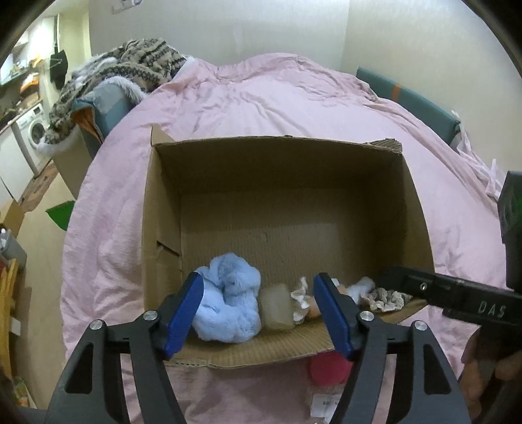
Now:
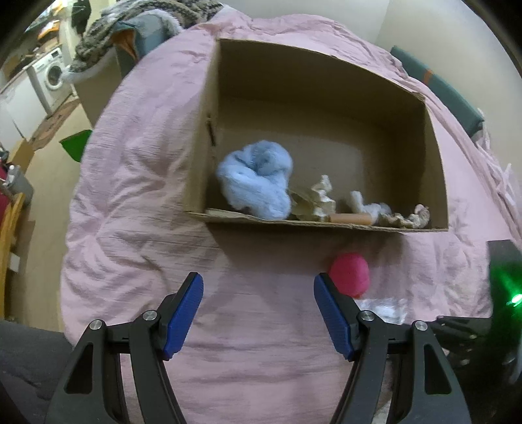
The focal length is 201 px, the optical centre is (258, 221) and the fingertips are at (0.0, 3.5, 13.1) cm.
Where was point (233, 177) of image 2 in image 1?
[199, 314]
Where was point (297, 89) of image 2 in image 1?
[255, 175]
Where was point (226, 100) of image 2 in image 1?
[184, 199]
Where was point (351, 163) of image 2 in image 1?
[326, 243]
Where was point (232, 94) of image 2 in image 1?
[188, 192]
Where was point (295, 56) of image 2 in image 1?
[242, 145]
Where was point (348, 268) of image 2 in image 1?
[326, 365]
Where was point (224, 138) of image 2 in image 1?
[188, 245]
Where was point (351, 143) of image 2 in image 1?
[322, 218]
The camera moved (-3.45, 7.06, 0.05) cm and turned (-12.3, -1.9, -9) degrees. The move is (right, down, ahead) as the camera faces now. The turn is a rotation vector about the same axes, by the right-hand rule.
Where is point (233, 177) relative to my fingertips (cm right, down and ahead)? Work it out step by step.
Match in image 1: (199, 314)
Lens distortion: too large to triangulate
Estimated depth ≈ 15.9 cm
Right of the camera = (x - centre x) × depth / focal length = (233 - 258) × 15.9 / 201 = -2.0 cm
Down from the camera = (y - centre y) × depth / focal length = (177 - 221) × 15.9 / 201 = -3.5 cm
Offset = (right, down, depth) - fingertips = (-2.0, -3.5, 15.9) - (0.0, 3.5, 13.1) = (-2.0, -7.0, 2.8) cm
Between the fingers? no
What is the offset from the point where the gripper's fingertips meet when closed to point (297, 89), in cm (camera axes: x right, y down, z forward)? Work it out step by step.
Match in image 1: (255, 175)
Lens distortion: too large to triangulate
Estimated depth ≈ 21.8 cm
Right of the camera ≈ 5.0 cm
Down from the camera ≈ -17.3 cm
Offset = (right, down, depth) - fingertips = (5.0, -17.3, 21.8) - (0.0, 3.5, 13.1) = (5.0, -20.8, 8.7) cm
Between the fingers? no
